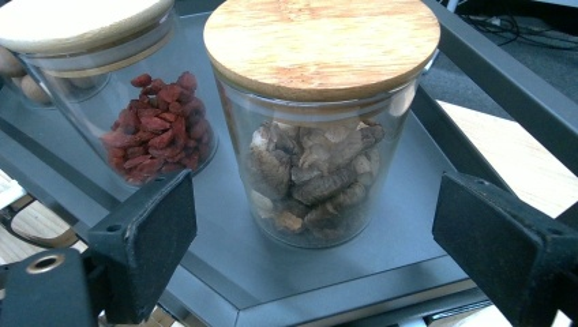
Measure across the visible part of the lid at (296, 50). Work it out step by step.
Physical size ≈ 5.8 cm
Edge pixels: (207, 50), (434, 50)
Apparent size = 434 − 207 = 227 px
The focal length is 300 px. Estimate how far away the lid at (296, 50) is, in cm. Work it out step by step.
Depth = focal length × physical size ÷ apparent size = 300 × 5.8 ÷ 227 = 7.7 cm
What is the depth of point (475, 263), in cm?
7.6
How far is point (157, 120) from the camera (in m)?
0.14
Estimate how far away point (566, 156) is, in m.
0.10
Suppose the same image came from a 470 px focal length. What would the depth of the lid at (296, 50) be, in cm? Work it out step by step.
Depth = focal length × physical size ÷ apparent size = 470 × 5.8 ÷ 227 = 12.0 cm
